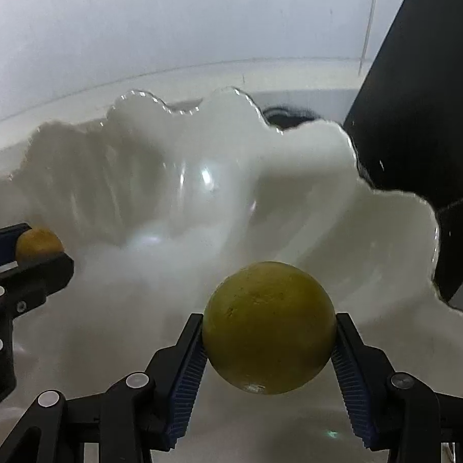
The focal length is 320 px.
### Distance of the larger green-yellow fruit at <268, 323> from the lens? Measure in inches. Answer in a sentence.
The larger green-yellow fruit at <268, 323> appears at a camera distance of 3.6 in.

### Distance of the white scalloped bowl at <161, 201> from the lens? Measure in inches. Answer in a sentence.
The white scalloped bowl at <161, 201> appears at a camera distance of 7.4 in.

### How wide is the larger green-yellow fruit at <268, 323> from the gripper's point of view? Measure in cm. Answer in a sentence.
The larger green-yellow fruit at <268, 323> measures 4.4 cm across.

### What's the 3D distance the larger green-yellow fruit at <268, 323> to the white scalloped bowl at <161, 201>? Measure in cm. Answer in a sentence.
The larger green-yellow fruit at <268, 323> and the white scalloped bowl at <161, 201> sit about 12.6 cm from each other.

